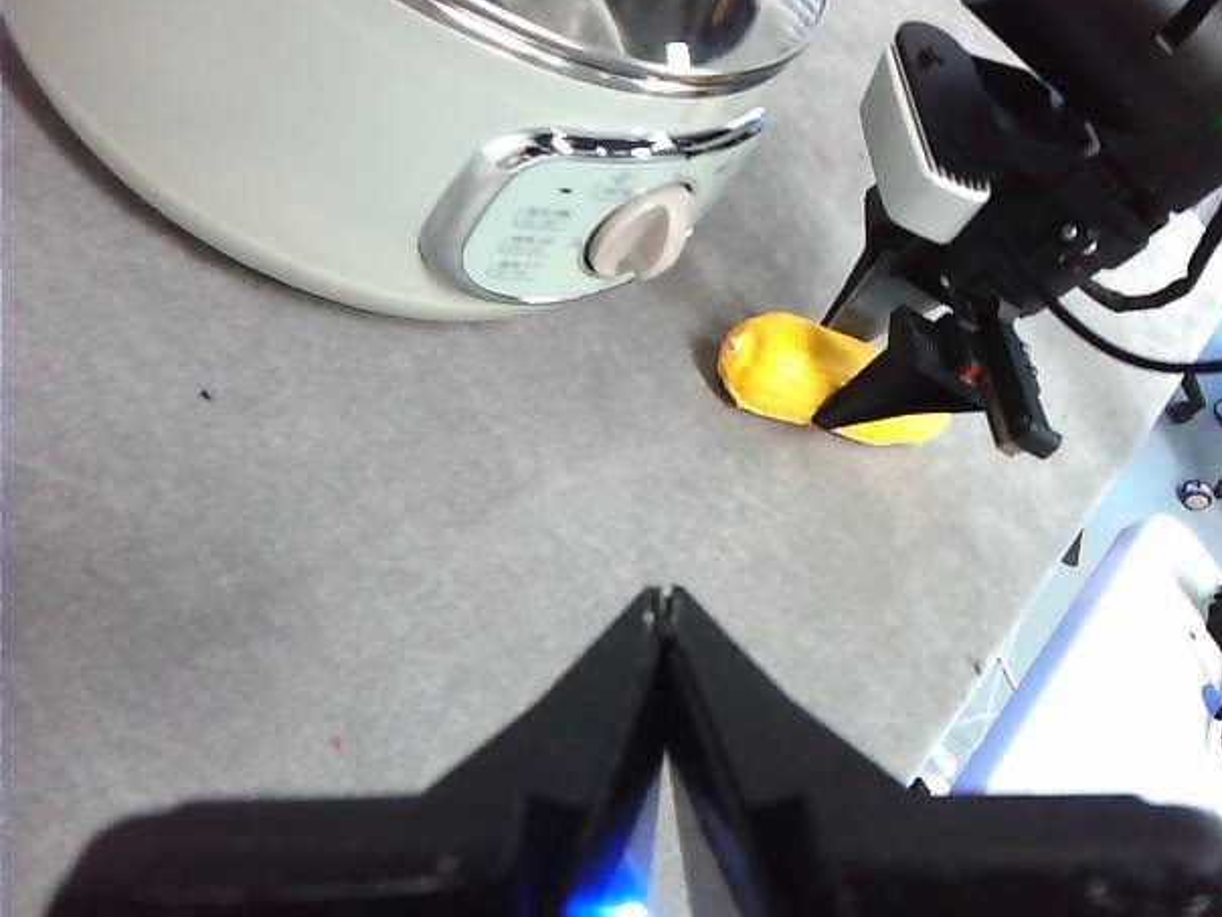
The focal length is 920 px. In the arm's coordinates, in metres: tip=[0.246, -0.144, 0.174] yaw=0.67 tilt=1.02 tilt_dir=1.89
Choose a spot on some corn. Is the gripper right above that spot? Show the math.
Corn: pixel (783, 361)
Where the gripper would land: (361, 819)
Error right in the picture ≈ 0.136 m
Error up in the picture ≈ 0.186 m
Picture right, in the arm's axes = (cos(yaw), sin(yaw)) = (cos(0.67), sin(0.67)) = (0.784, 0.621)
Picture up, in the arm's axes = (-sin(yaw), cos(yaw)) = (-0.621, 0.784)
Move = error right × picture right + error up × picture up = 0.136 × (0.784, 0.621) + 0.186 × (-0.621, 0.784) = (-0.009, 0.230) m
Target = tip + move = (0.246, -0.144) + (-0.009, 0.230) = (0.237, 0.086) m
Length of the move = √((-0.009)² + 0.230²) = 0.230 m
Lined up (within 0.02 m)? 0.230 ≥ 0.02, so no
